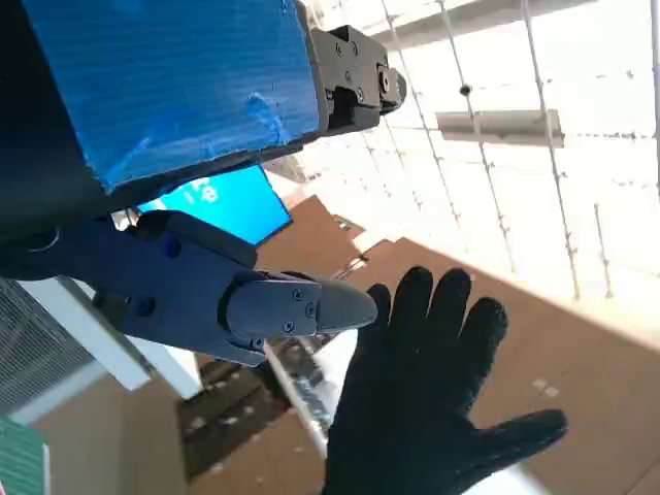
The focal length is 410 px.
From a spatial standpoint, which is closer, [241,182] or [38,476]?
[38,476]

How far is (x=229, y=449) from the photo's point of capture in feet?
8.132

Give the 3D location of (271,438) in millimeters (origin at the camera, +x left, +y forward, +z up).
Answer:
(347, 2456, -1152)

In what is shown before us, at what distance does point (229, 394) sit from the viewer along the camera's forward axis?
2932 millimetres

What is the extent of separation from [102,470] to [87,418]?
10.28 inches

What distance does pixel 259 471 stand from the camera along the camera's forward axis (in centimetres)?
227.2

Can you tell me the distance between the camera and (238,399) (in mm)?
2861

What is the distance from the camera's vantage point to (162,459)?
229.0 cm

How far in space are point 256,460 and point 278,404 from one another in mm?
438

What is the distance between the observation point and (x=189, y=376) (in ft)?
3.398

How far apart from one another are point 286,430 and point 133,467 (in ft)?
2.856

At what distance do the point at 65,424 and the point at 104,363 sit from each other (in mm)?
1073

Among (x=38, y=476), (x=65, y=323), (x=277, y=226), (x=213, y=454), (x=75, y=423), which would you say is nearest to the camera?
(x=38, y=476)

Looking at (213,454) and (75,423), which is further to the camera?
(213,454)

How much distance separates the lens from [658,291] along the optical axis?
257.6cm

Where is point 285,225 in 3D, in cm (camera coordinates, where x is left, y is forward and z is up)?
(13.6, 126.7, 7.7)

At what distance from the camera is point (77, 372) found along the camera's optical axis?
45.91 inches

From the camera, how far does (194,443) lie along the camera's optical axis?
8.503 ft

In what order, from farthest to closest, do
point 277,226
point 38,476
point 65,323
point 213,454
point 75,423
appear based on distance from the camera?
point 213,454 → point 75,423 → point 277,226 → point 65,323 → point 38,476

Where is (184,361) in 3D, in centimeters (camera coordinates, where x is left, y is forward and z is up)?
(38.3, 106.9, -29.6)

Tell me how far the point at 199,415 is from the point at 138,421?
560 millimetres

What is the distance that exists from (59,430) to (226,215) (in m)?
1.267

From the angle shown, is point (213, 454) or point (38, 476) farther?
point (213, 454)
